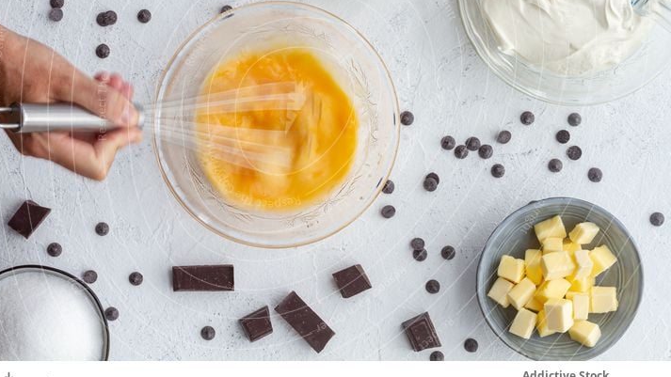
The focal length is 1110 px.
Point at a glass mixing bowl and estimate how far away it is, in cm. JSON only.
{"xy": [343, 70], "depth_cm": 94.9}
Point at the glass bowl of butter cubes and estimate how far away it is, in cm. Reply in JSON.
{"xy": [560, 280], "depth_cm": 95.2}
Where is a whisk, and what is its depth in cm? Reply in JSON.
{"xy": [183, 121], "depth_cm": 93.5}
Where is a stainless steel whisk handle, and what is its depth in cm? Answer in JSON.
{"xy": [50, 118], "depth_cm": 85.5}
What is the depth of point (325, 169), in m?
0.926
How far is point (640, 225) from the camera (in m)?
0.986
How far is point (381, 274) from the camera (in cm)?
97.5
